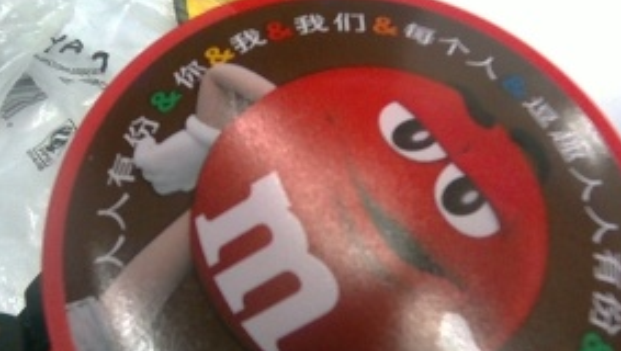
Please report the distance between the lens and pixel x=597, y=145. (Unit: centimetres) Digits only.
5.2

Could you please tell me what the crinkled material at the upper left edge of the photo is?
Clear plastic wrapping

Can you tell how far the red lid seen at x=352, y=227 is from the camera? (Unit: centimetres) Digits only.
4.5

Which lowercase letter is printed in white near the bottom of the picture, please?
The letter m

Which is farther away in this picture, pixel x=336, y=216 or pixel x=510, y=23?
pixel x=510, y=23

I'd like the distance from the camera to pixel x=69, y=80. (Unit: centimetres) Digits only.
19.3

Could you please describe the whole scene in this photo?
A round, shiny brown item with a red rim fills most of the view, printed with a red M&M's character and a curved line of white Chinese text with colorful ampersands. Crinkled clear plastic with dark printing lies at the left, and the upper right background is plain white.

